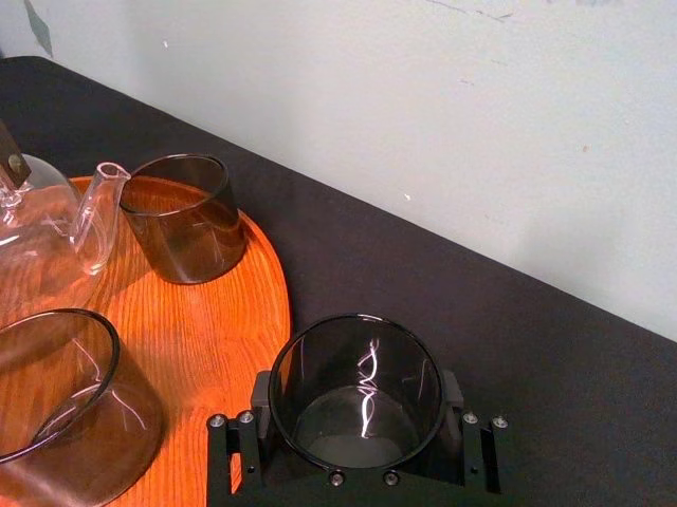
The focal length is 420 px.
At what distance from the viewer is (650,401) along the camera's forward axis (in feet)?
0.702

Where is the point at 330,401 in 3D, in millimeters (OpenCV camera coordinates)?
(-5, 68, 198)

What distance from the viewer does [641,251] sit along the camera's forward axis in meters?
0.237

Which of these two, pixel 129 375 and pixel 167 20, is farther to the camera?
pixel 167 20

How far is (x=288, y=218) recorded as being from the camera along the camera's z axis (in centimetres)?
34.1

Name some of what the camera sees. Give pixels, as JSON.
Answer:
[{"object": "smoky cylindrical glass", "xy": [357, 386]}]

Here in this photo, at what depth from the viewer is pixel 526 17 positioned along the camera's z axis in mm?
207

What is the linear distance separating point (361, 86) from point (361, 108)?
16 millimetres

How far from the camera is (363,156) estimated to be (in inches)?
13.04

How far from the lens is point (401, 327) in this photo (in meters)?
0.182

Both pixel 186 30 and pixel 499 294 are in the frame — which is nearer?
pixel 499 294

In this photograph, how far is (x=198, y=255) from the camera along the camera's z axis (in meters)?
0.265

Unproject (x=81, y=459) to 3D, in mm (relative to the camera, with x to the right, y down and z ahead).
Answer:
(-100, 78, 160)

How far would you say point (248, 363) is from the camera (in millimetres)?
231

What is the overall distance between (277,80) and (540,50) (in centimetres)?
20.9

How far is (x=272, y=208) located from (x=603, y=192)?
0.238 meters

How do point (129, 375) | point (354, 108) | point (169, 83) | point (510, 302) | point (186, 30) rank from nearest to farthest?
point (129, 375), point (510, 302), point (354, 108), point (186, 30), point (169, 83)

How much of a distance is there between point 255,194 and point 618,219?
0.271 metres
